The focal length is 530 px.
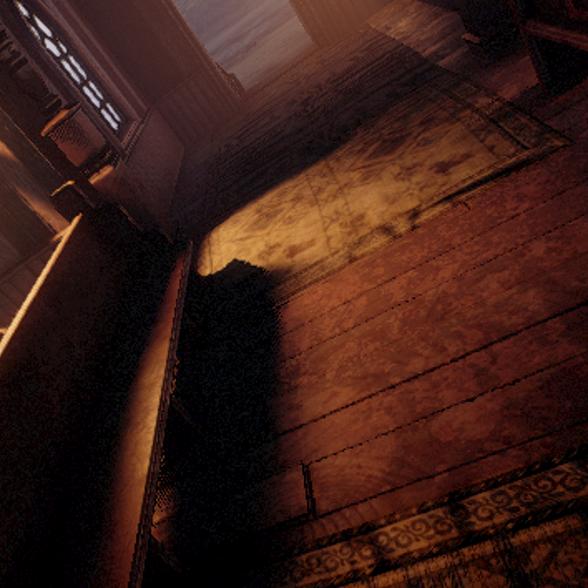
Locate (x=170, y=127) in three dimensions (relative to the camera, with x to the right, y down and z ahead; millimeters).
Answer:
(-2002, -2676, 8226)

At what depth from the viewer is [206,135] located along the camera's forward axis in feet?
26.9

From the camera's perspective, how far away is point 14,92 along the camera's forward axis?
4.43m

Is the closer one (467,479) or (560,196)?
(467,479)

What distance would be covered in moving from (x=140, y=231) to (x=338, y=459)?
89.5 inches

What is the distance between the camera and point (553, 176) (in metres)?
3.03

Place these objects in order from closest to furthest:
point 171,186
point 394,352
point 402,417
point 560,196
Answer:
point 402,417 → point 394,352 → point 560,196 → point 171,186

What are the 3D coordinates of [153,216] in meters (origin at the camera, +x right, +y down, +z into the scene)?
(-1.34, -0.73, 4.84)

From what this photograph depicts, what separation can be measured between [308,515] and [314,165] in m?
3.29

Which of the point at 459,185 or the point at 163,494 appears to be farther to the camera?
the point at 459,185

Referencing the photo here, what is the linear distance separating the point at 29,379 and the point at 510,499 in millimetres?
2051

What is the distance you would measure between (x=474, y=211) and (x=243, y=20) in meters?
26.4

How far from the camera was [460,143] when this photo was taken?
3.73m

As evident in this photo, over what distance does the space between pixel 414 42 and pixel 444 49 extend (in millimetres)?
735

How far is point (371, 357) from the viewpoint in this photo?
2726mm

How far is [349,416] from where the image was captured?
2521mm

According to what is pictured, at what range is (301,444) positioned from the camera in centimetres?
254

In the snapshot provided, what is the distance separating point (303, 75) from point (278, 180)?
3.10 m

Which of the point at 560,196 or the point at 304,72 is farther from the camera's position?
the point at 304,72

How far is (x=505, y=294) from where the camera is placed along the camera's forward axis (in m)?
2.59

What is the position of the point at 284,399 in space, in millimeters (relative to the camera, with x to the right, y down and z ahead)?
(-67, 548, 2821)

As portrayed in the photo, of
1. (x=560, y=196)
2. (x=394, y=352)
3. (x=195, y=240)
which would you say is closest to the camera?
(x=394, y=352)

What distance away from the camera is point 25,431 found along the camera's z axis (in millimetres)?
2248
